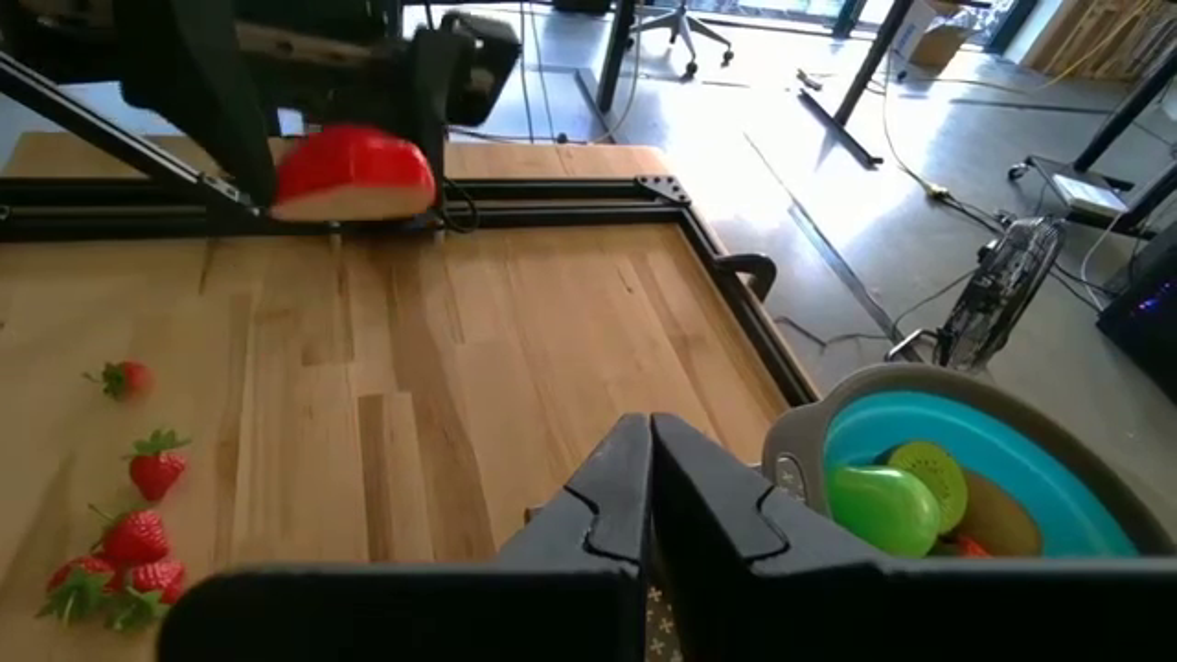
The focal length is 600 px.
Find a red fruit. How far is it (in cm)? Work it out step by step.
Pixel: (137, 545)
Endpoints: (129, 512), (129, 563)
Apparent size = 563 - 512 = 51 px
Physical size: about 3.2 cm
Depth = focal length * physical size / apparent size = 600 * 3.2 / 51 = 37.6 cm
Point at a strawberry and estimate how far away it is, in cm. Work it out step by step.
Pixel: (157, 466)
Endpoints: (131, 458), (182, 471)
Apparent size = sqrt((182 - 131)^2 + (471 - 458)^2) = 53 px
Physical size: about 3.5 cm
Depth = focal length * physical size / apparent size = 600 * 3.5 / 53 = 39.6 cm
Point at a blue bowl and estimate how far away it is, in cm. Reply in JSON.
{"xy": [892, 416], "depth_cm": 35.4}
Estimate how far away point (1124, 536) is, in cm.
31.5
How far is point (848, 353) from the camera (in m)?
2.014
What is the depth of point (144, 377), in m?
0.469
